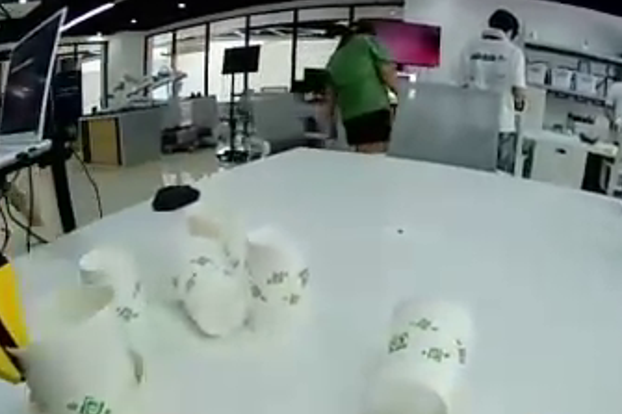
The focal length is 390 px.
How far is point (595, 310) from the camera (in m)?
0.406
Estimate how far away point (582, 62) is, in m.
4.128
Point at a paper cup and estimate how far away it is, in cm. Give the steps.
Position in the image: (275, 266)
Endpoints: (249, 280), (308, 276)
Span in the image = √((308 - 249)² + (280 - 276)²) = 59 px
Real span ≈ 5.4 cm
Distance from the camera = focal length · real span / span in the image = 390 · 5.4 / 59 = 35.7 cm
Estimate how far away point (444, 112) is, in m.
1.560
